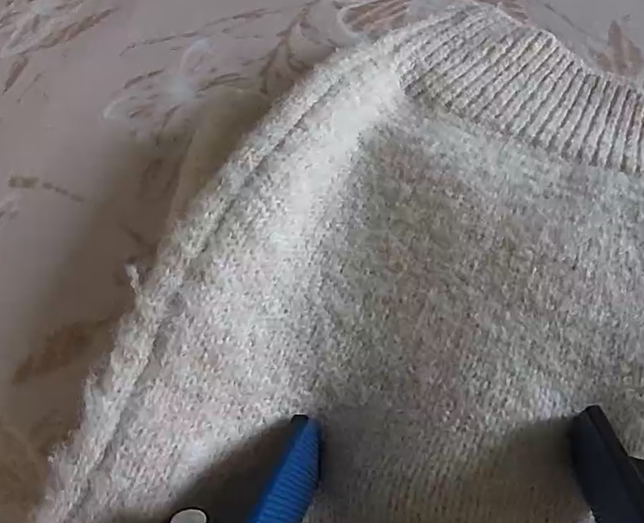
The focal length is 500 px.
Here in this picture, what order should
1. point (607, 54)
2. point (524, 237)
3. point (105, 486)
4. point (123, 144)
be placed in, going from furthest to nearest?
point (607, 54) → point (123, 144) → point (524, 237) → point (105, 486)

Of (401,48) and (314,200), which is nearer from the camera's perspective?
(314,200)

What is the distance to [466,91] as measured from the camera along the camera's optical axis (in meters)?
0.155

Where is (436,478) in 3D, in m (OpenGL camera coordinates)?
(0.023, -0.046, -0.097)

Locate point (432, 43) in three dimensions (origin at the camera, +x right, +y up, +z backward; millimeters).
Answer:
(36, 80, -167)

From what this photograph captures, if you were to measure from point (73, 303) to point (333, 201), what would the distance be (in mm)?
94

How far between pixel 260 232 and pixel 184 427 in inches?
1.95

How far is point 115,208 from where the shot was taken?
0.173 metres

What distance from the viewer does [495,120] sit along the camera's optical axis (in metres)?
0.148

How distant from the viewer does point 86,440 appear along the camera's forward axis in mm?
100

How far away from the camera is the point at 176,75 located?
0.704 ft

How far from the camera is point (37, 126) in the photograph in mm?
207

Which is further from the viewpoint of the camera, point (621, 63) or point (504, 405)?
point (621, 63)

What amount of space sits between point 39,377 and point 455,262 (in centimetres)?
13.3

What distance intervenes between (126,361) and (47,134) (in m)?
0.150

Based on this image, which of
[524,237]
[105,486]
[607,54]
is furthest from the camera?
[607,54]

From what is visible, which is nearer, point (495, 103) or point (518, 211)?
point (518, 211)

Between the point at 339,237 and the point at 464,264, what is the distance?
0.108 feet

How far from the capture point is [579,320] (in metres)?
0.108

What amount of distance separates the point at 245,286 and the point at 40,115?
0.173 metres

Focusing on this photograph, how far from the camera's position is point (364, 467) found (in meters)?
0.102

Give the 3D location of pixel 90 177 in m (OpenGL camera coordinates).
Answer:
(-0.094, 0.034, -0.183)

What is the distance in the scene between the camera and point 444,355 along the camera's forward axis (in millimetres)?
110
